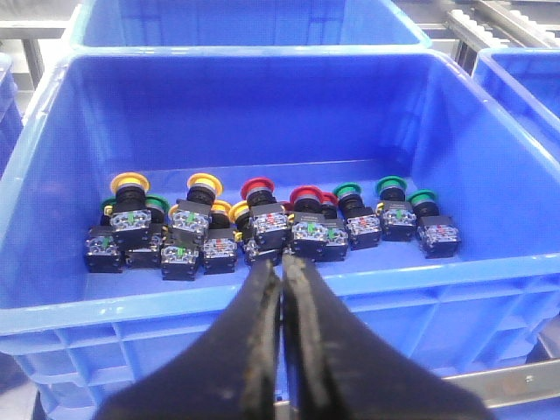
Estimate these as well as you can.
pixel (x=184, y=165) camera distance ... 55.8 centimetres
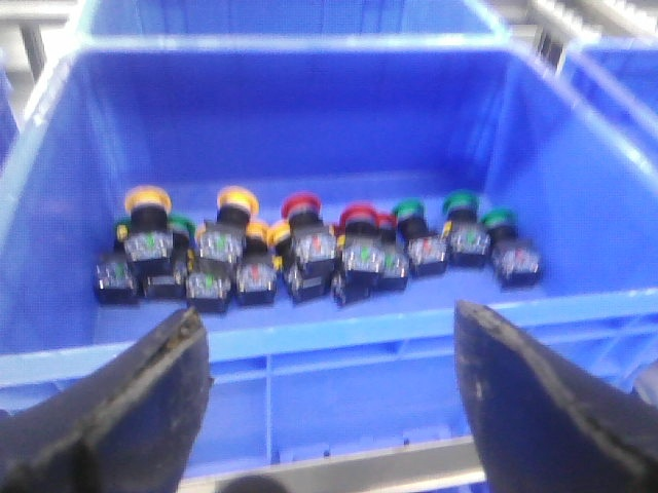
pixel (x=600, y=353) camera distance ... 30.4 centimetres
